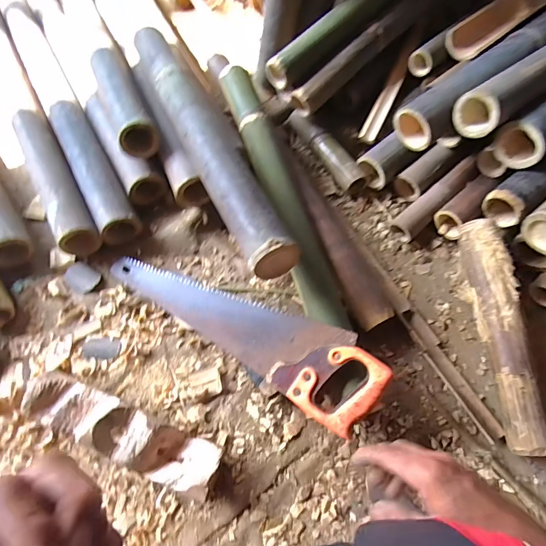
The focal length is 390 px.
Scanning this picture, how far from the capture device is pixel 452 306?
672 millimetres

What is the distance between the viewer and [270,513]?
539 millimetres

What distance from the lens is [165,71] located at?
700 mm

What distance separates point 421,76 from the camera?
0.780 meters

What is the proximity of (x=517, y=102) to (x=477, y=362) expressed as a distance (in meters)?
0.408

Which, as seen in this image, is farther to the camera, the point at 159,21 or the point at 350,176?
the point at 159,21

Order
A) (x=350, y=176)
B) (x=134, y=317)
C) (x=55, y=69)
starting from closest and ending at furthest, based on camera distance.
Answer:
(x=134, y=317) < (x=350, y=176) < (x=55, y=69)

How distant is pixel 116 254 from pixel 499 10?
894 millimetres

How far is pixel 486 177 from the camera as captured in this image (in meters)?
0.723

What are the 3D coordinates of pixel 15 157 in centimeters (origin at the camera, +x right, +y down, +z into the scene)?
(-54.6, -24.6, 82.8)

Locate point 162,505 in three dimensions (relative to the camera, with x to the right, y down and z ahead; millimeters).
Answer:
(-154, 323, 543)

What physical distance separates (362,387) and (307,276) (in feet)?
0.606

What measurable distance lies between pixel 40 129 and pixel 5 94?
223mm

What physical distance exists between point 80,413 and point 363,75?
0.820m

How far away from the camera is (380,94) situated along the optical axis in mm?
808

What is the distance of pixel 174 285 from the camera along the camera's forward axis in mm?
665

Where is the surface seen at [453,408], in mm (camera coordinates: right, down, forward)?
(278, 208, 601)

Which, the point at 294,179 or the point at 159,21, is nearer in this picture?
the point at 294,179

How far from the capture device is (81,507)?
0.192m

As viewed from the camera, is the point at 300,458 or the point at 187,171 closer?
the point at 300,458

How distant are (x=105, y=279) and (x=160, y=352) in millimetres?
173

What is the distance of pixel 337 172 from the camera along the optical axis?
0.764m

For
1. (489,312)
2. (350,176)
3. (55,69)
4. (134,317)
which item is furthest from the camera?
(55,69)
